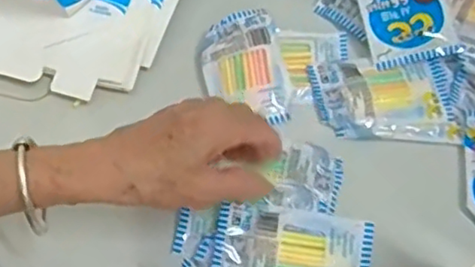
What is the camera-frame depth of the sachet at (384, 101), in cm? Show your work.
Edge pixels: (313, 101), (449, 101)
Real size across the view ≈ 10.5 cm
Apparent size = 449 − 313 = 136 px
Focal length ≈ 600 px
Distance from the camera = focal length × real size ÷ apparent size = 600 × 10.5 ÷ 136 = 46.3 cm
